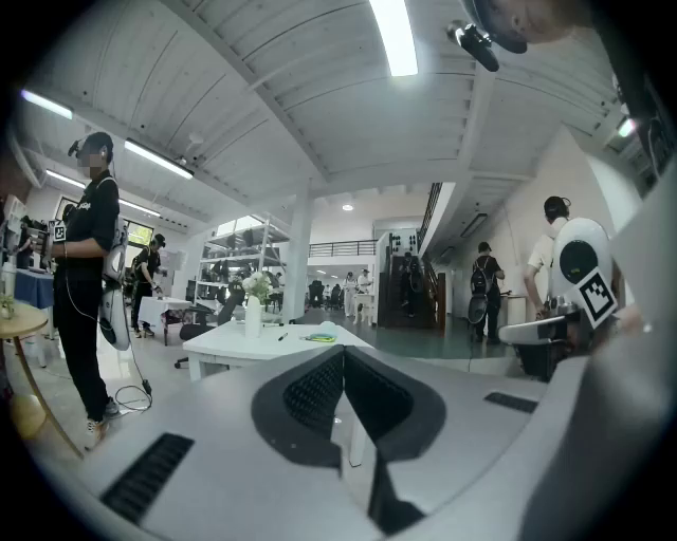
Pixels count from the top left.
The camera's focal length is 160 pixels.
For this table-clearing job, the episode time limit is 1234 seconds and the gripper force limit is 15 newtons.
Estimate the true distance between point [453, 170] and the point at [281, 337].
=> 2.70 m
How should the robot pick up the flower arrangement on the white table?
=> Grip its container gently around the body and keep it upright so it doesn't tip or spill.
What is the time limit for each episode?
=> The episode time limit is 1234 seconds.
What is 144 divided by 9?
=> 144 divided by 9 is 16.
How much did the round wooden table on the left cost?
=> I can't tell its price from the photo.
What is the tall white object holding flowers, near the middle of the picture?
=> A white vase
